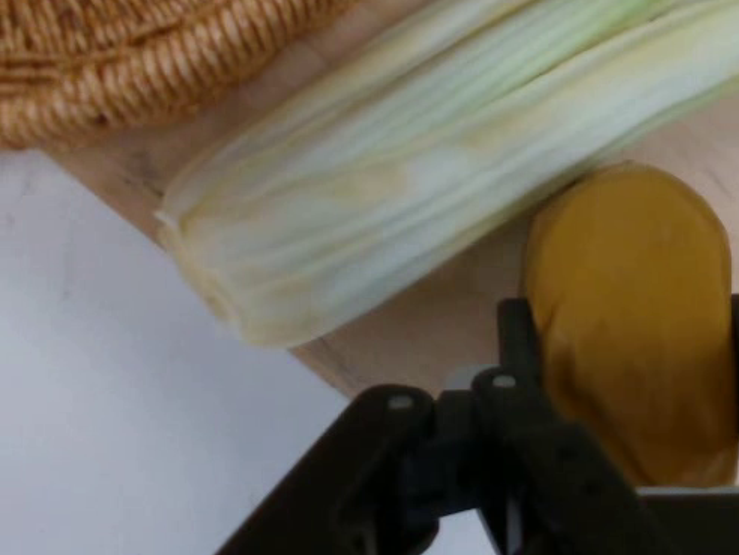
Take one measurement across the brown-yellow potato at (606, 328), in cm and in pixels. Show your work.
Actual size ≈ 3.8 cm
Opposite edges: (537, 332), (731, 322)
Size in pixels = √((731 − 537)² + (332 − 322)²) = 194 px
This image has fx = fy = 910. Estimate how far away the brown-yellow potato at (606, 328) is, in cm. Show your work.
Distance from the camera = focal length × actual size ÷ size in pixels = 910 × 3.8 ÷ 194 = 17.8 cm
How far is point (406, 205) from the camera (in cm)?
19.6
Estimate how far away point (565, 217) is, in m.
0.192
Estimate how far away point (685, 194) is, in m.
0.193
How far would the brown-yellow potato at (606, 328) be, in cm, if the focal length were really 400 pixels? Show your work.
Distance from the camera = focal length × actual size ÷ size in pixels = 400 × 3.8 ÷ 194 = 7.8 cm
